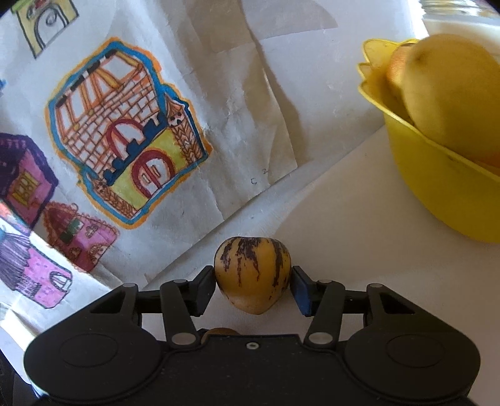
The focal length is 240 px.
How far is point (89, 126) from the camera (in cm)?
9.7
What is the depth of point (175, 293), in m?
0.086
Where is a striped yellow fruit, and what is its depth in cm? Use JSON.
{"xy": [252, 275], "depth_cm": 11.9}
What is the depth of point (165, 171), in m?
0.136
